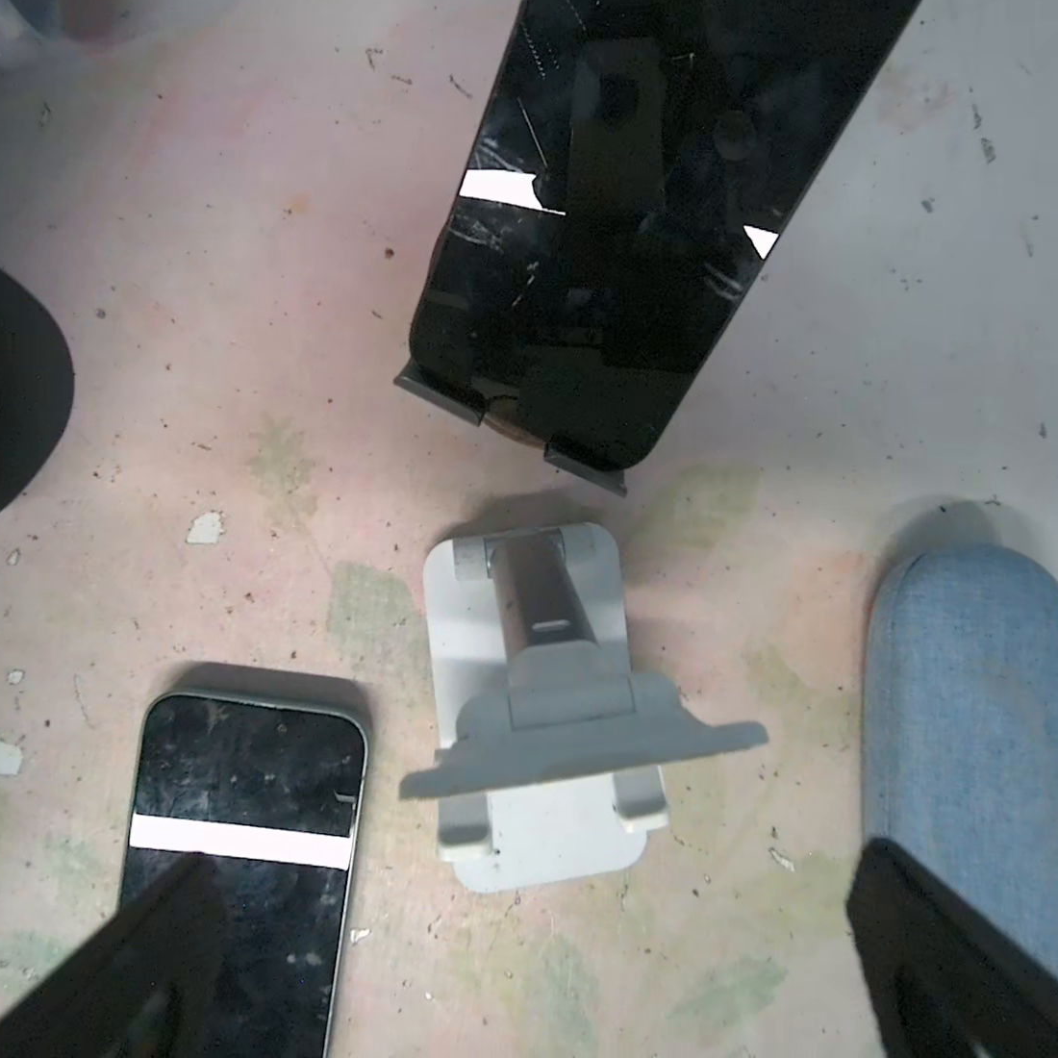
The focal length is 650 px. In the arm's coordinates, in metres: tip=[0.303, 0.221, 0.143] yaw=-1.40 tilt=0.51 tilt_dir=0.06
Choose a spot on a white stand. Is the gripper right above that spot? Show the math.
White stand: at (559, 727)
Spot straight below the gripper: (496, 679)
Error right in the picture ≈ 0.009 m
Error up in the picture ≈ 0.013 m, after correcting for the viewing angle (in raw pixels, the point is below the landing spot)
Picture right, in the arm's axes = (cos(yaw), sin(yaw)) = (cos(-1.40), sin(-1.40)) = (0.170, -0.985)
Picture up, in the arm's axes = (-sin(yaw), cos(yaw)) = (0.985, 0.170)
Move = error right × picture right + error up × picture up = 0.009 × (0.170, -0.985) + 0.013 × (0.985, 0.170) = (0.014, -0.007) m
New position = tip + move = (0.303, 0.221) + (0.014, -0.007) = (0.317, 0.214) m
Distance to move = √(0.014² + (-0.007)²) = 0.016 m
Lined up (within 0.02 m)? 0.016 < 0.02, so yes
